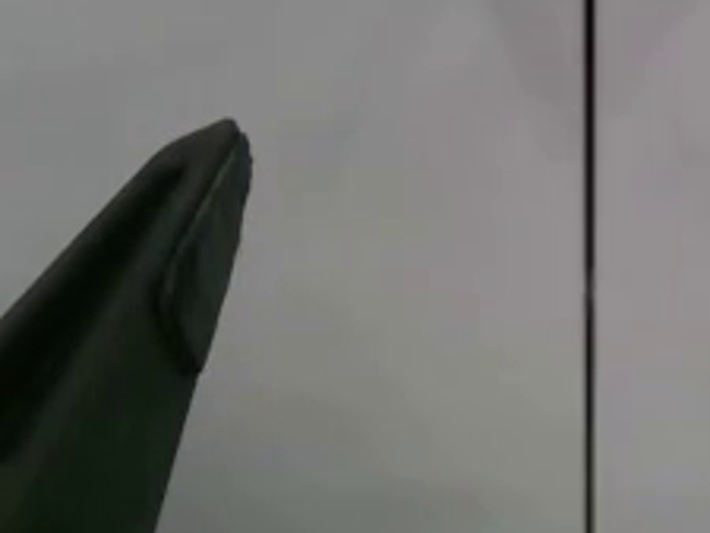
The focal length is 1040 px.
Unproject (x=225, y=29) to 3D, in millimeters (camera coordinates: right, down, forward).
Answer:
(-43, -81, 363)

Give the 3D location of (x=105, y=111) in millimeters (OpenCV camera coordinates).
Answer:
(-90, -58, 406)

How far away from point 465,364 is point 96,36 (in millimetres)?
203

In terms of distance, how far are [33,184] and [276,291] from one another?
0.104 meters

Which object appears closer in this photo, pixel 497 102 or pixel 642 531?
pixel 497 102

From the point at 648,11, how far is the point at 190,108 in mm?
170

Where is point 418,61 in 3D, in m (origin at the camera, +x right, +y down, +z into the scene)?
(0.021, -0.070, 0.351)

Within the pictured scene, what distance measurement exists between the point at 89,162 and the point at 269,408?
15.6 cm

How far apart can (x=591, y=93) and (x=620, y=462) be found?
217 millimetres

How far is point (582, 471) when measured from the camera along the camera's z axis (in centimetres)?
50.1

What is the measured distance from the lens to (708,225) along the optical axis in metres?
0.376

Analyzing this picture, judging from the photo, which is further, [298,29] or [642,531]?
[642,531]

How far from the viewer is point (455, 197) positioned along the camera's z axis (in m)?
0.392

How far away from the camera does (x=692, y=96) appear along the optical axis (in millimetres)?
336

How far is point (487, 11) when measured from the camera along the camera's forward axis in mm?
330

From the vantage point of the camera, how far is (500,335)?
0.445 m

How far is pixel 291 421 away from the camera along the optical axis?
0.524 m

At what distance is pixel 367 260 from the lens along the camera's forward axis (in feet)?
1.408

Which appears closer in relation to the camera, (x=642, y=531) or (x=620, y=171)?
(x=620, y=171)

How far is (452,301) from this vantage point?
1.426ft

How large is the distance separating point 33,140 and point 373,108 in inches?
5.45
